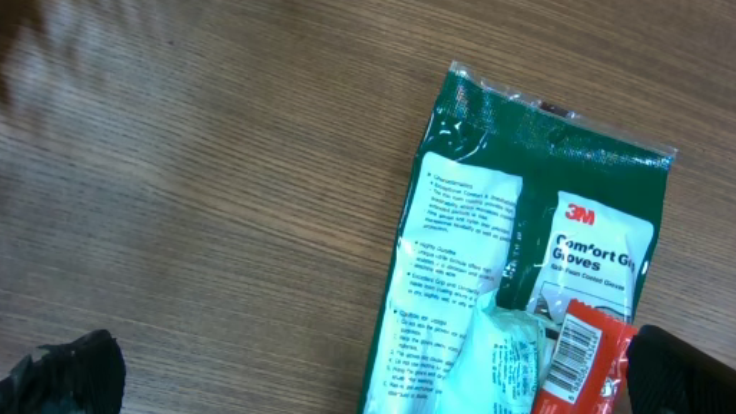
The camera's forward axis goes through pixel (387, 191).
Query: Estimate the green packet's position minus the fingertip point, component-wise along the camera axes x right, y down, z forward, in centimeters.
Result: (7.3, -2.2, 13.4)
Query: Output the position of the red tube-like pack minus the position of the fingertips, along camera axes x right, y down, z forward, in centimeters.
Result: (8.2, 4.1, 9.1)
